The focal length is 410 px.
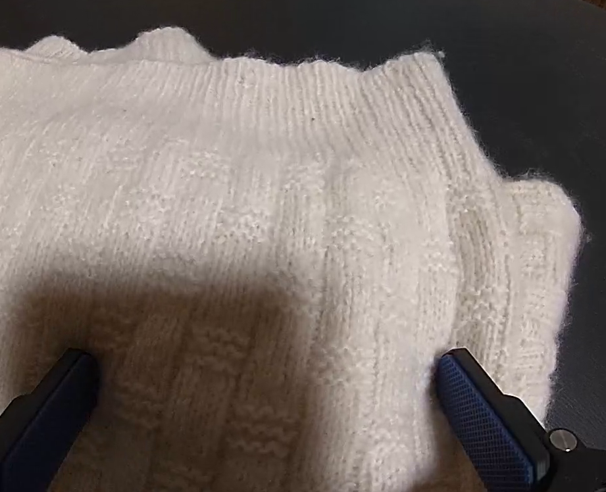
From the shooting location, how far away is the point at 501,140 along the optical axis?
19.8 cm

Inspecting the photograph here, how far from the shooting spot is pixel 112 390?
94 mm

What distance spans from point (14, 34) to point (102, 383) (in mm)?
314

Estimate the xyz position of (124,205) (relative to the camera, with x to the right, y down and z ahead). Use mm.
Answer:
(-56, -13, 119)

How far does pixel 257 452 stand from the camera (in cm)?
9.2

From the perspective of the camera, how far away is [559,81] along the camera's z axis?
0.765 ft

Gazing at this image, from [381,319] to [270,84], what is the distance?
4.47 inches

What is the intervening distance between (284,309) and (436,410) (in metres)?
0.05

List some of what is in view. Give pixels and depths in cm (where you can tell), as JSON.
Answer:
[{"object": "round black table", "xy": [601, 141], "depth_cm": 20.7}, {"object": "cream knitted sweater", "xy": [153, 206]}]

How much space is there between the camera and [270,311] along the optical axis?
110 millimetres

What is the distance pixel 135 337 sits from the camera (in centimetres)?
10.1

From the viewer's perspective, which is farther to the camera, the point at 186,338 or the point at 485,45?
the point at 485,45

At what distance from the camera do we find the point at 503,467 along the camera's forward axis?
0.230 ft

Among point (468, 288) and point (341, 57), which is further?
point (341, 57)

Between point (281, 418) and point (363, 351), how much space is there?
0.03 meters

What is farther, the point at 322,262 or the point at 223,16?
the point at 223,16

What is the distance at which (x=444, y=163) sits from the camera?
0.485ft

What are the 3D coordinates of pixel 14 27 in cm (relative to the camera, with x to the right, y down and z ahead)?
(-24.2, -18.8, 24.2)
